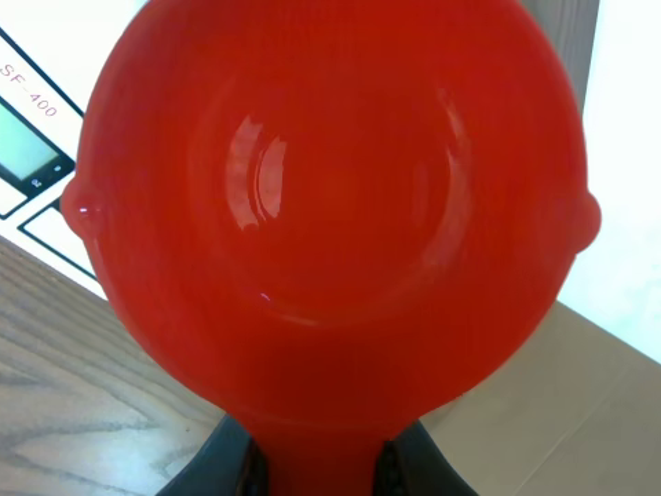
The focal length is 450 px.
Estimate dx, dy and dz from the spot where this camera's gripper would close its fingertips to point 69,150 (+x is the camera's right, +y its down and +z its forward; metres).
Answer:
(-0.104, -0.073, 0.085)

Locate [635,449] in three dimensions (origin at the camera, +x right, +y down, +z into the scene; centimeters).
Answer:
(46.6, 30.8, 67.9)

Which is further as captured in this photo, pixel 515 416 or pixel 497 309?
pixel 515 416

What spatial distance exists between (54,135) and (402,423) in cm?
17.3

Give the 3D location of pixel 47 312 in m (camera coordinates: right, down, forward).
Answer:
(-0.150, 0.034, 0.234)

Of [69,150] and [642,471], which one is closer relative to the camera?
[69,150]

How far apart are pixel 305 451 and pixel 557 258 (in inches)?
2.36

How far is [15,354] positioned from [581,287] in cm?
79.1

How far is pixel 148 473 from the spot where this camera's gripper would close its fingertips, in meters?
0.345

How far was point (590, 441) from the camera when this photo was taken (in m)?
0.698

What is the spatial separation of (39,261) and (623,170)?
1.970 feet

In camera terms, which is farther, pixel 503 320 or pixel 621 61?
pixel 621 61

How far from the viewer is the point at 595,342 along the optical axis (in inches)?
30.32

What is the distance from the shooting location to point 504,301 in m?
0.093

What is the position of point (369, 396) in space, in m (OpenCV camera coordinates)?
(0.007, 0.026, 0.079)

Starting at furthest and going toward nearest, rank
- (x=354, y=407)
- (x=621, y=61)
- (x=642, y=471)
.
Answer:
(x=642, y=471) > (x=621, y=61) > (x=354, y=407)

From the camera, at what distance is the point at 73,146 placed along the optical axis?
0.591ft

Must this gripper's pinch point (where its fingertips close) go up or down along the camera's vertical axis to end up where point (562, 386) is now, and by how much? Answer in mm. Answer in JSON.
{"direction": "down", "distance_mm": 198}

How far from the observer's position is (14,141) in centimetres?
16.8

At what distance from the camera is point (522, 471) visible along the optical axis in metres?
0.704

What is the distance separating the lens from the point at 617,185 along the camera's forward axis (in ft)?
1.846

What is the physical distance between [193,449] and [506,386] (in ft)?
1.893

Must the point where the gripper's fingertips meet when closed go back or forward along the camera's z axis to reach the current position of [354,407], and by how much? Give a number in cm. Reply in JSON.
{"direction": "back", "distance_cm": 1.9}

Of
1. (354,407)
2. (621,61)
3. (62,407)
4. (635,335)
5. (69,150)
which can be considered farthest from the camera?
(635,335)

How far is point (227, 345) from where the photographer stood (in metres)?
0.086

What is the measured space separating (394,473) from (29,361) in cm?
25.4

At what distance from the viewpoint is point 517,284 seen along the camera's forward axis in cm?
9.2
